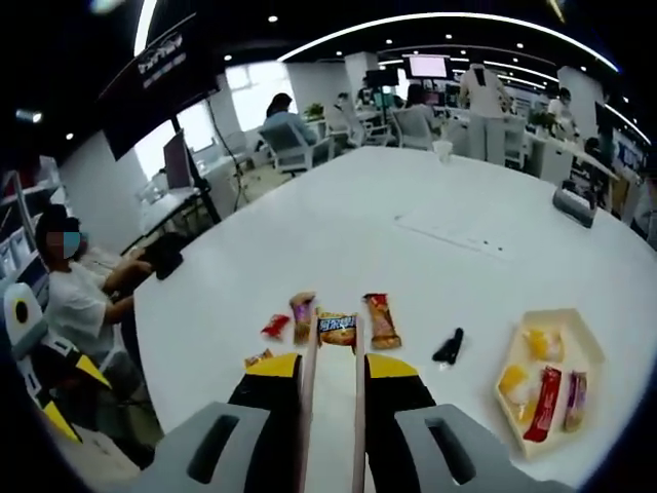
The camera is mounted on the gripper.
Operator: What distance separates the point at 272,378 from the camera? Use cm. Number only.
Robot: 7.6
Operator: What distance separates the point at 426,82 from the camera? Use cm. Number only.
Robot: 186.5
Operator: What distance separates the point at 440,275 from the camera? Use cm. Number only.
Robot: 31.0
